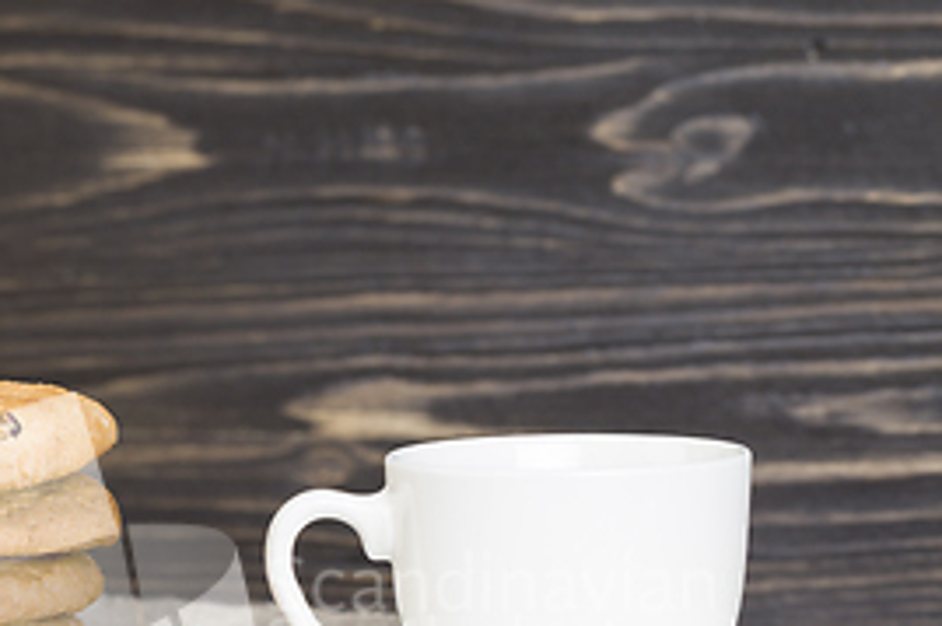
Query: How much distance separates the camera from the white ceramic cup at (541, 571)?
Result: 41.7 cm
